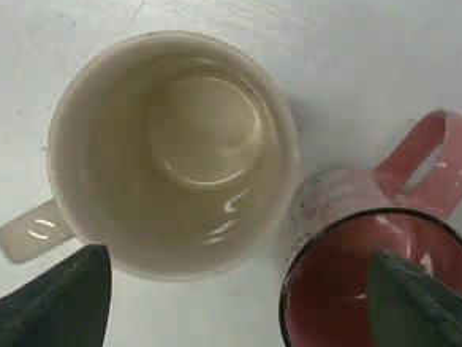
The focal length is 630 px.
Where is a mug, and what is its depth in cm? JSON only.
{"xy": [174, 146], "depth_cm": 35.2}
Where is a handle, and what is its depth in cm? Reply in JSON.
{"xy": [448, 133], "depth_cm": 25.5}
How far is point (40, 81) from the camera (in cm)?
35.9
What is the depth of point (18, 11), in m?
0.35
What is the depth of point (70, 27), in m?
0.35
